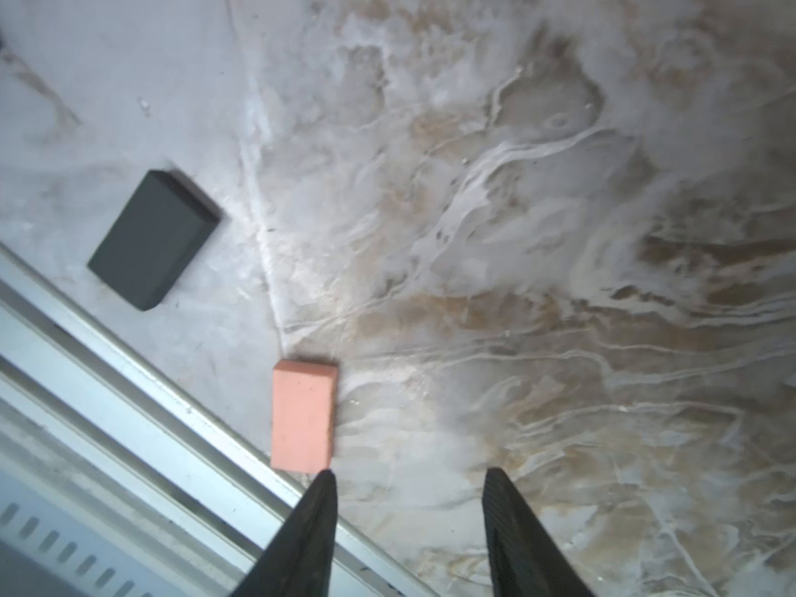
(1) A person stands across from the camera looking straight at it. To that person, is the pink eraser at (304, 382) on the right or left side of the dark eraser at (161, 229)? Format: JSON
Solution: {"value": "left"}
(2) In Hebrew reading order, which of the pink eraser at (304, 382) or the dark eraser at (161, 229) would be read first? Format: JSON
Solution: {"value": "the pink eraser"}
